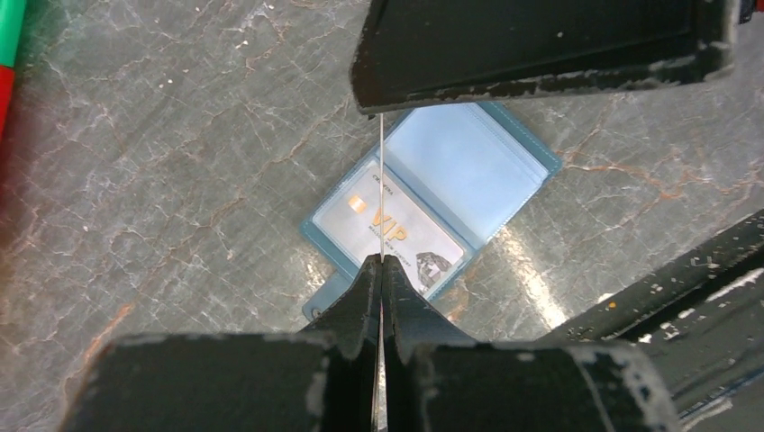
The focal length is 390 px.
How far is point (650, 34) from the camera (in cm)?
5.4
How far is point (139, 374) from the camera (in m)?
0.032
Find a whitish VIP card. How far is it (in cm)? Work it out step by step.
Pixel: (349, 220)
Edges: (341, 189), (438, 285)
Size in pixels = sqrt((438 - 341)^2 + (285 - 189)^2) = 136 px
True size: about 9.2 cm
Depth = focal length * true size / size in pixels = 390 * 9.2 / 136 = 26.4 cm
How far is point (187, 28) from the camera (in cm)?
27.7
